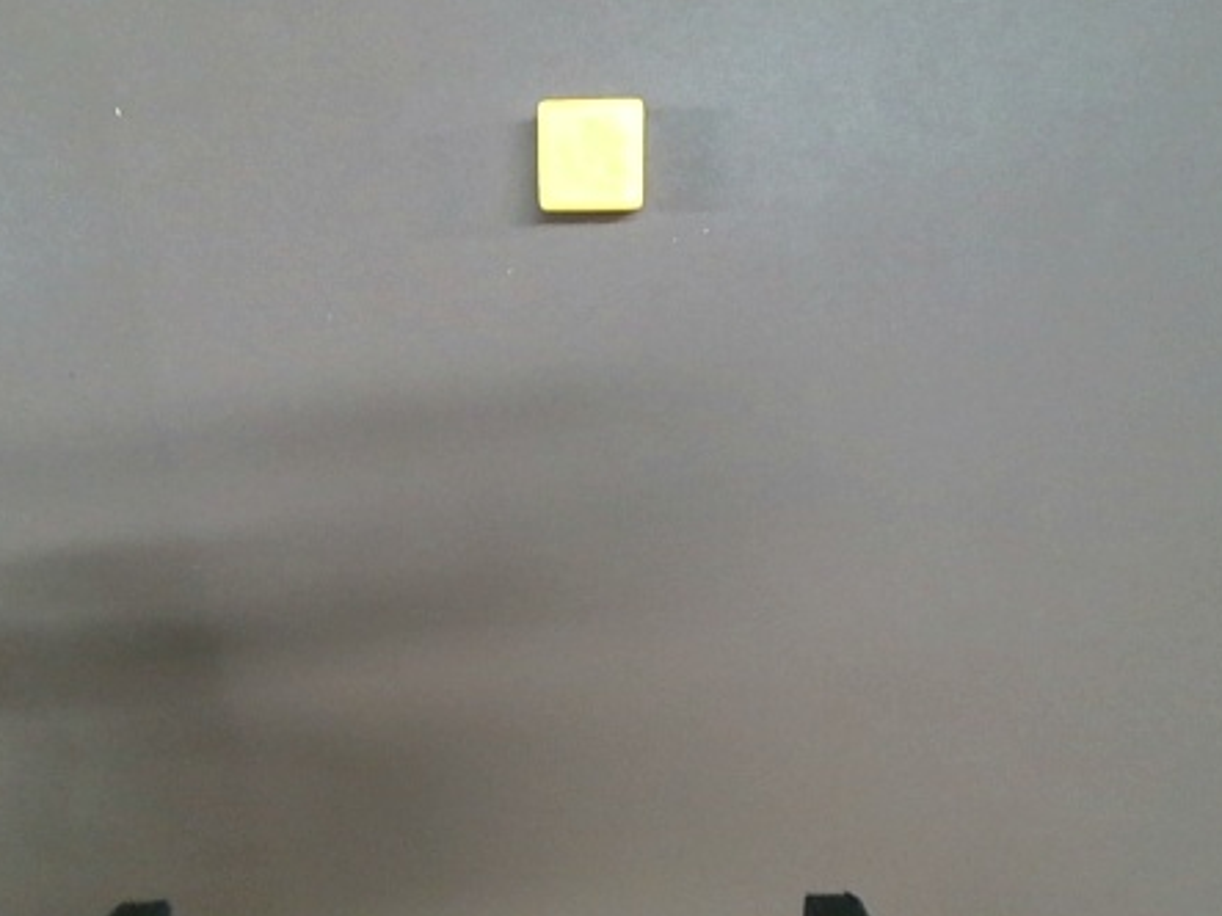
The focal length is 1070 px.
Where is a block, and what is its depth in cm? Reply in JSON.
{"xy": [594, 158], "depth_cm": 50.8}
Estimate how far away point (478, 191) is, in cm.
55.4
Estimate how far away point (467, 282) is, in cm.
56.7
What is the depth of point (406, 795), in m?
0.652
